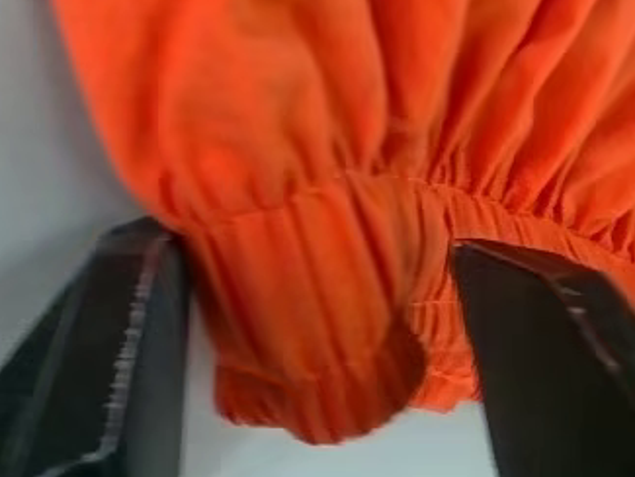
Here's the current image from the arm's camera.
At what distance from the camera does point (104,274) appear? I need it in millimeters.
roughly 75 millimeters
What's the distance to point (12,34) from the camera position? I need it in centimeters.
roughly 8 centimeters
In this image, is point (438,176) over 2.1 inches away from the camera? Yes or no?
yes
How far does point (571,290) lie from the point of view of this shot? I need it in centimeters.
roughly 8 centimeters
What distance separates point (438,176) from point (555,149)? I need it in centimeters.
roughly 2 centimeters
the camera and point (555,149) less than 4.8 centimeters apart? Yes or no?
no
